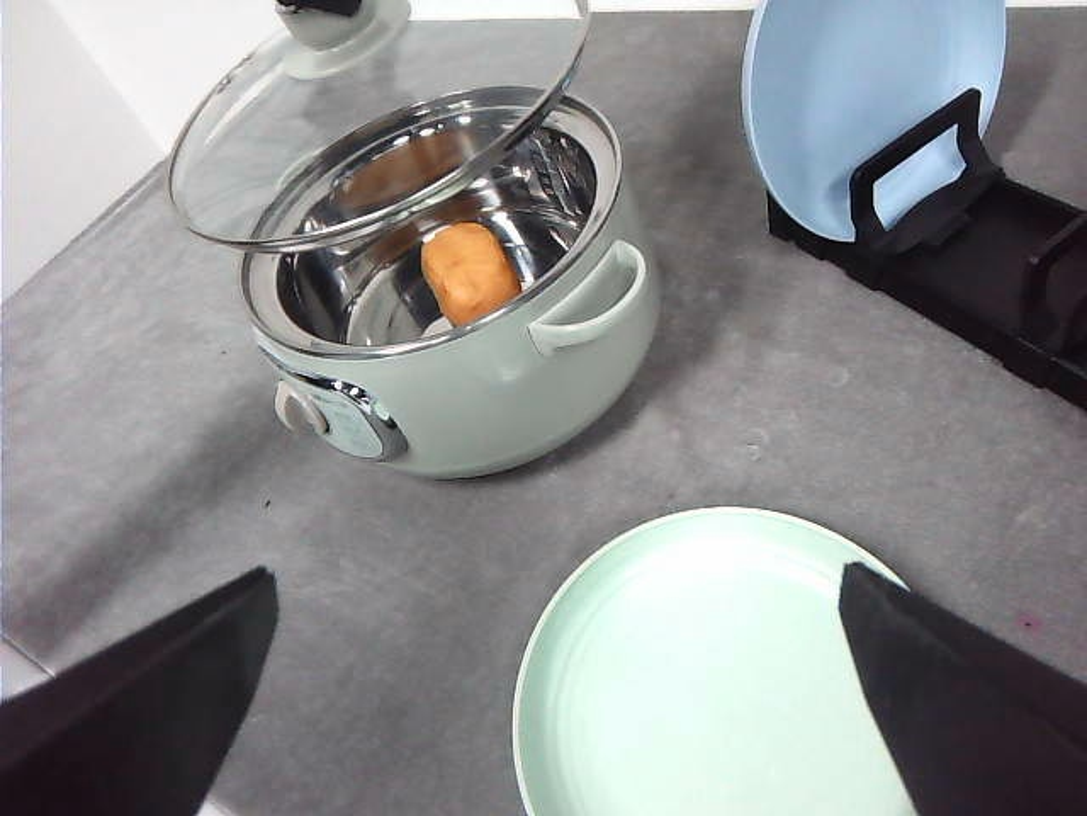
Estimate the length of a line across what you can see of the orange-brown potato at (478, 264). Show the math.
True size ≈ 5.0 cm
Endpoints: (432, 288), (503, 252)
Size in pixels = √((503 - 432)² + (288 - 252)²) = 80 px
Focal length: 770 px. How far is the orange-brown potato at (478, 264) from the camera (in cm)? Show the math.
Depth = focal length · true size / size in pixels = 770 · 5.0 / 80 = 48.1 cm
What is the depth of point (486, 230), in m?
0.493
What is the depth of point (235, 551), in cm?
50.7
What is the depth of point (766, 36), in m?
0.432
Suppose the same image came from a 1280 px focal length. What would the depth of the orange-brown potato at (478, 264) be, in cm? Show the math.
Depth = focal length · true size / size in pixels = 1280 · 5.0 / 80 = 80.0 cm
